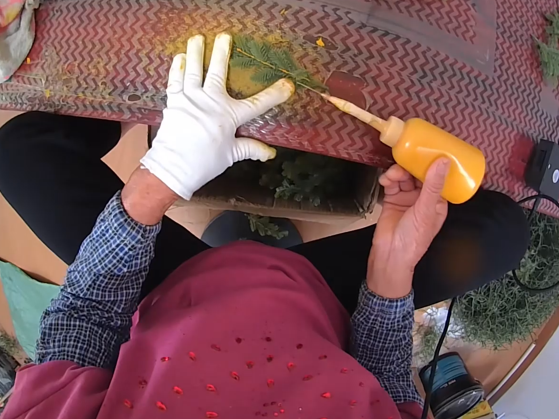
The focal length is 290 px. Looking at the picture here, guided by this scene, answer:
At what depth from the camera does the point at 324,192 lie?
22.10 inches

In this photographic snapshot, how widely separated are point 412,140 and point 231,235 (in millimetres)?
600

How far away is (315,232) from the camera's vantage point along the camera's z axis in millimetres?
784

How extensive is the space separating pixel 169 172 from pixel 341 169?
378 mm

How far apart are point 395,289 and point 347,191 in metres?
0.332

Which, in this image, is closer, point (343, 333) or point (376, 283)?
point (376, 283)

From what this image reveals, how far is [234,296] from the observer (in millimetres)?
317

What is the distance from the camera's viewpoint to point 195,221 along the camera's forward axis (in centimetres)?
78.9

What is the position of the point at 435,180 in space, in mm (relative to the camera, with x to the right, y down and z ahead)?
(151, -26, 252)

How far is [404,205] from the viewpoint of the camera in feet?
0.996

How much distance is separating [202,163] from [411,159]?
20.2 centimetres

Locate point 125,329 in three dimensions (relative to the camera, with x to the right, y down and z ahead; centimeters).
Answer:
(-17.9, 14.7, 29.1)

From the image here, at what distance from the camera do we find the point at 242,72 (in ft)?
0.947

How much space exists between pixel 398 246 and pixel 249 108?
204mm

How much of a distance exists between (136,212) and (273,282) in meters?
0.177

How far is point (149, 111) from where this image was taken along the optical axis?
30.0 centimetres

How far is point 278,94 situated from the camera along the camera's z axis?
0.915ft

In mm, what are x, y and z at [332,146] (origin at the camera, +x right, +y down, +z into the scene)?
(60, -70, 319)

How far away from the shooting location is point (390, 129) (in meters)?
0.264
